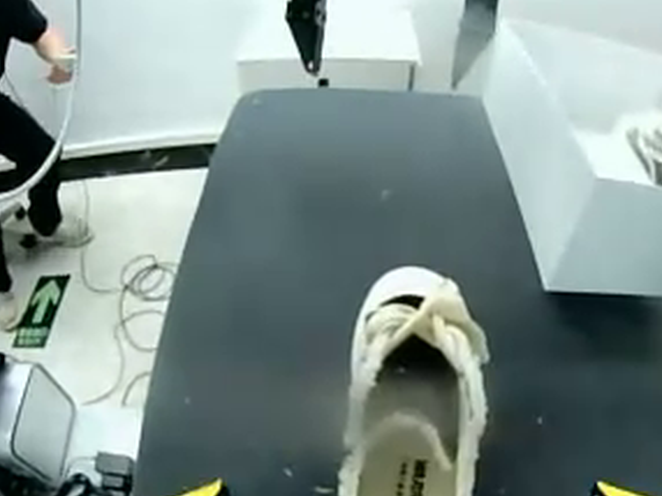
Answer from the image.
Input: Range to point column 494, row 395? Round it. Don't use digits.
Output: thirty-six centimetres
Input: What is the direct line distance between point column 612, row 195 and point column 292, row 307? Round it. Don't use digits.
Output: twenty-nine centimetres
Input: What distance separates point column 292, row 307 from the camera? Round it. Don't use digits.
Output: forty-three centimetres
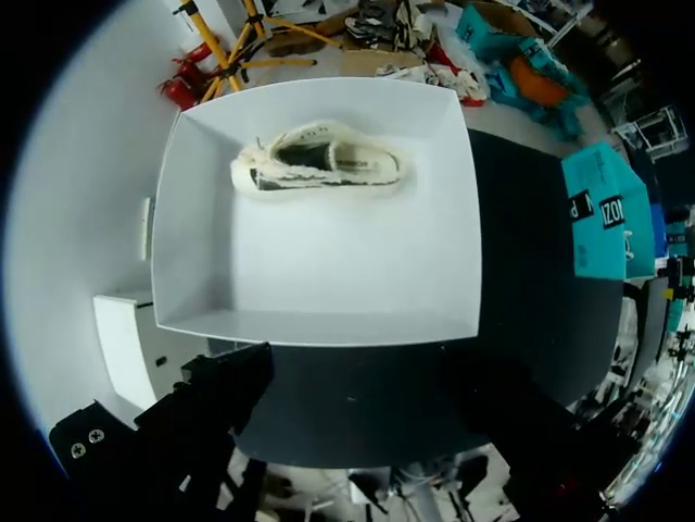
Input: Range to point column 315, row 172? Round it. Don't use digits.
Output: twenty-five centimetres
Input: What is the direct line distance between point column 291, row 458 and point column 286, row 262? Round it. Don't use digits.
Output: forty-two centimetres
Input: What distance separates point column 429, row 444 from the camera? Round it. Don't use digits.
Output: thirty-six centimetres
